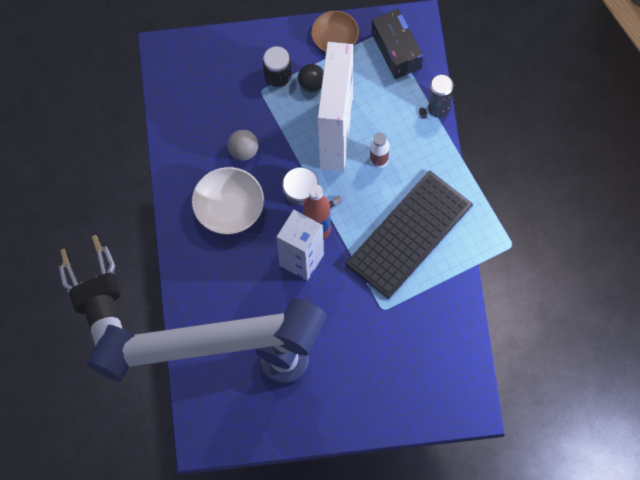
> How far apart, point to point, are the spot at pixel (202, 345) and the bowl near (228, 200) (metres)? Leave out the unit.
0.55
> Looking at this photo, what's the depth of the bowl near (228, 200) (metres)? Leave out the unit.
4.31
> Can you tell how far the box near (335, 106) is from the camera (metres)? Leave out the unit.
4.07
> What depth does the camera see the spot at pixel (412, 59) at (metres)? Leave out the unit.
4.35
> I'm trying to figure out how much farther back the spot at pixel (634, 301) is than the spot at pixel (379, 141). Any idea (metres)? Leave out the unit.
0.81
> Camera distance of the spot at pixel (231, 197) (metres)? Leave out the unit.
4.31
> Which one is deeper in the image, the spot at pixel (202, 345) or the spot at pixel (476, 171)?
spot at pixel (476, 171)
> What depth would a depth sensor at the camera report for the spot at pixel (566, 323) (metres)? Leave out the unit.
5.02
